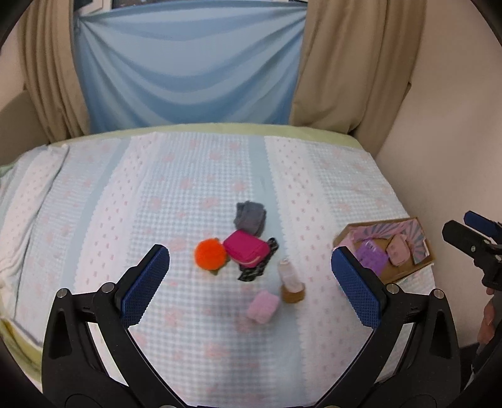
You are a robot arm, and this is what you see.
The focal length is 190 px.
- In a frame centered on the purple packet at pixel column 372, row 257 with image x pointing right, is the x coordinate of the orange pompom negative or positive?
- negative
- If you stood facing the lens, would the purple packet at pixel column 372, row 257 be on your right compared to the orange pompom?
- no
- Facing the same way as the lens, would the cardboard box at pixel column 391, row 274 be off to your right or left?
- right
